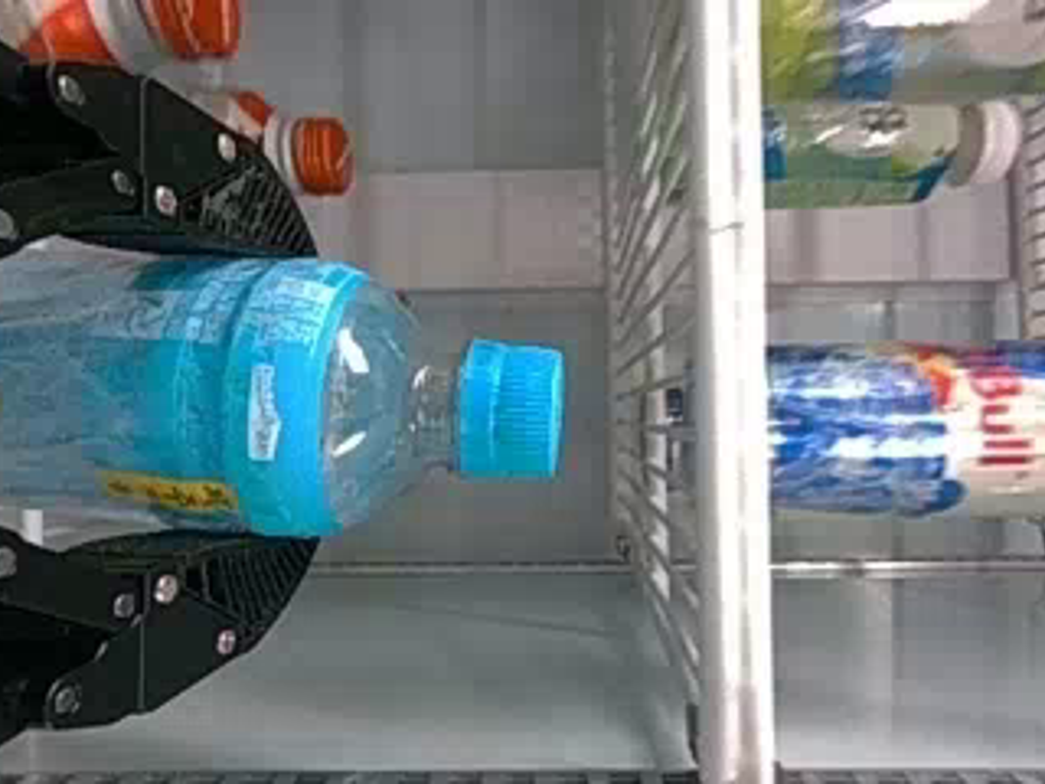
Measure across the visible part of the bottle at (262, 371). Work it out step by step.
Real size ≈ 5.8 cm
Endpoints: (258, 530), (265, 262)
Size in pixels = √((265 − 258)² + (530 − 262)²) = 268 px
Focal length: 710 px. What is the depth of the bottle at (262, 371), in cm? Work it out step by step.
Depth = focal length × real size / size in pixels = 710 × 5.8 / 268 = 15.4 cm
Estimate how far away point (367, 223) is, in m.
0.50
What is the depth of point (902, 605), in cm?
37.2
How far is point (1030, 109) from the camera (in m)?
0.47
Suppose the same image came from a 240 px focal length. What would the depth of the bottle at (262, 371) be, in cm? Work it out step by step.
Depth = focal length × real size / size in pixels = 240 × 5.8 / 268 = 5.2 cm
